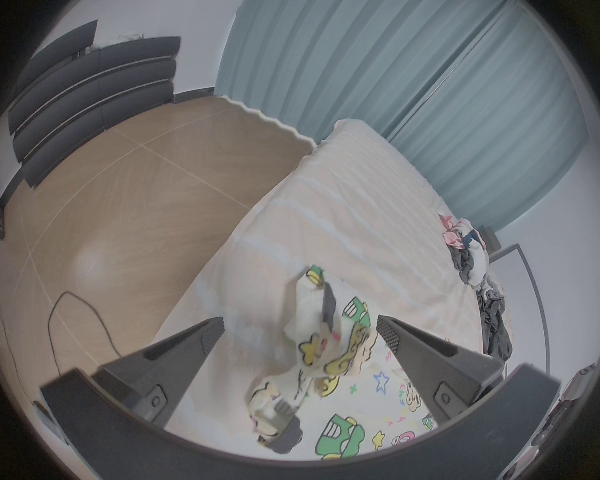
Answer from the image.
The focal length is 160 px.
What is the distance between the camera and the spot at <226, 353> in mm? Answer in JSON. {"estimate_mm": 100}
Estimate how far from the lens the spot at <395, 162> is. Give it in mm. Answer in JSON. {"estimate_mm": 667}
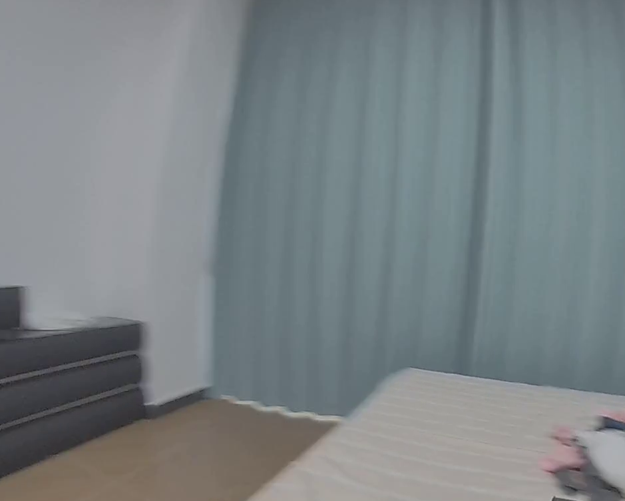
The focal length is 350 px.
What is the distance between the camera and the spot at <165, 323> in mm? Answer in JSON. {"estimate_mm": 1927}
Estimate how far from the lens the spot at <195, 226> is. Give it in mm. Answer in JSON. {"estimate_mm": 2117}
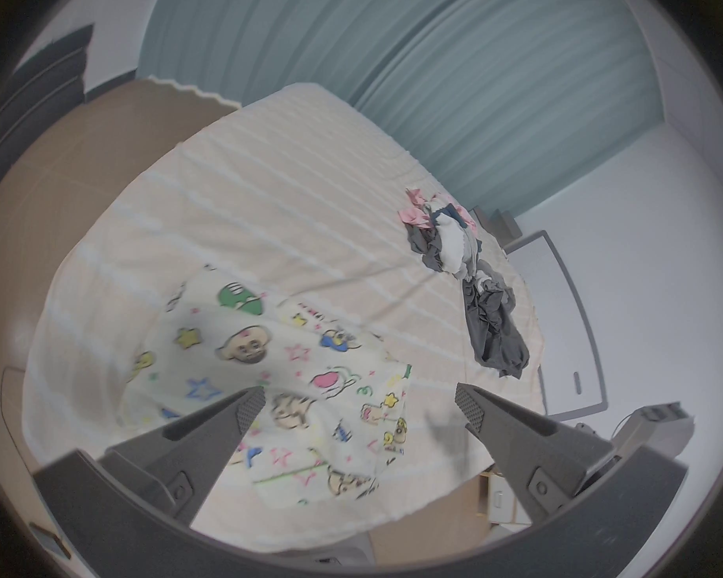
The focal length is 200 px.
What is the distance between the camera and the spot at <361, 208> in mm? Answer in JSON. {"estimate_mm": 460}
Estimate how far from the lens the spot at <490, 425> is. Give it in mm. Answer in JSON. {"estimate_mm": 64}
